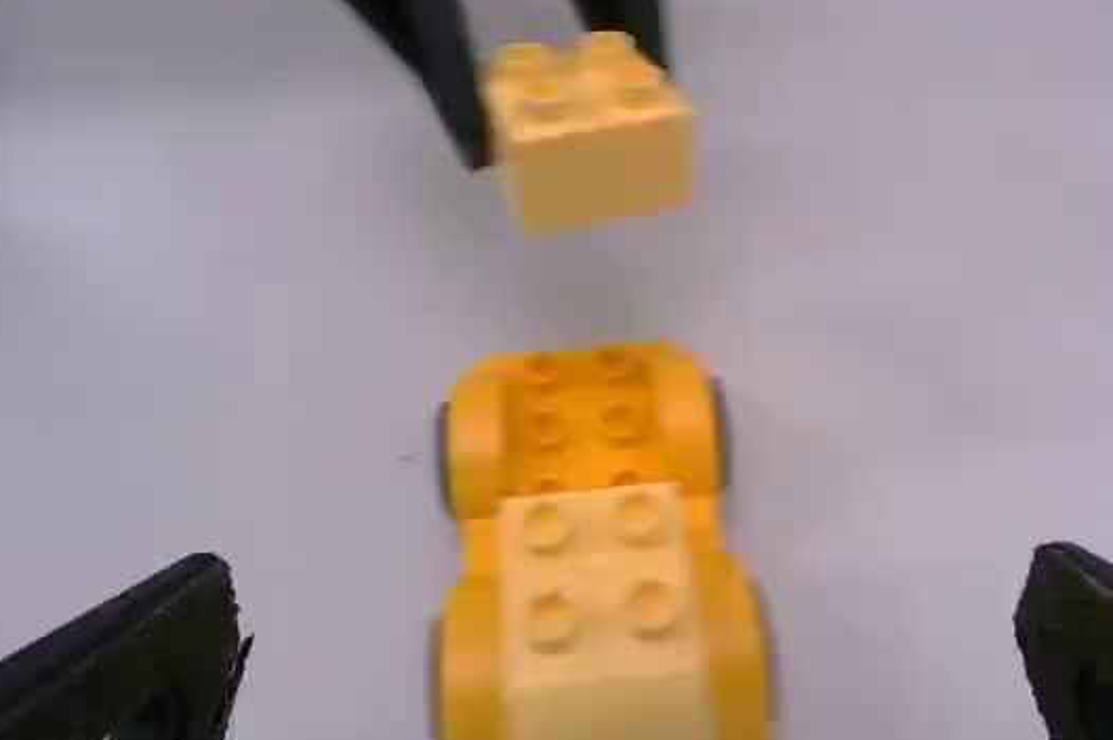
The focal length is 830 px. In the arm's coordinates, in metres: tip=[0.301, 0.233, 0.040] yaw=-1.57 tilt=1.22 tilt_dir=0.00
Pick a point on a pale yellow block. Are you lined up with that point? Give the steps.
Pale yellow block: pixel (609, 684)
Going straight down, the gripper lands at: (632, 714)
Gap right in the image ~ -0.003 m
Gap up in the image ~ 0.004 m
Image right, in the arm's axes = (cos(yaw), sin(yaw)) = (cos(-1.57), sin(-1.57)) = (0.001, -1.000)
Image up, in the arm's axes = (-sin(yaw), cos(yaw)) = (1.000, 0.001)
Move = gap right * image right + gap up * image up = -0.003 * (0.001, -1.000) + 0.004 * (1.000, 0.001) = (0.004, 0.003) m
Target = tip + move = (0.301, 0.233) + (0.004, 0.003) = (0.305, 0.236) m
Distance to move = sqrt(0.004**2 + 0.003**2) = 0.005 m
Lined up (within 0.02 m)? 0.005 < 0.02, so yes
